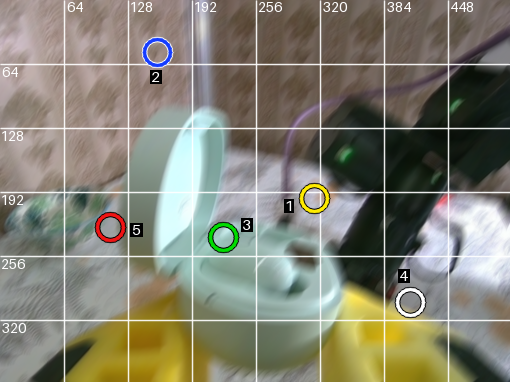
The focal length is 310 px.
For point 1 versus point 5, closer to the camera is point 5.
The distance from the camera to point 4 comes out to 14.4 inches.
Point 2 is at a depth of 26.6 inches.
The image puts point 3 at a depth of 3.5 inches.
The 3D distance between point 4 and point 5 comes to 17.1 inches.
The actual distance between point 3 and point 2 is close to 27.5 inches.
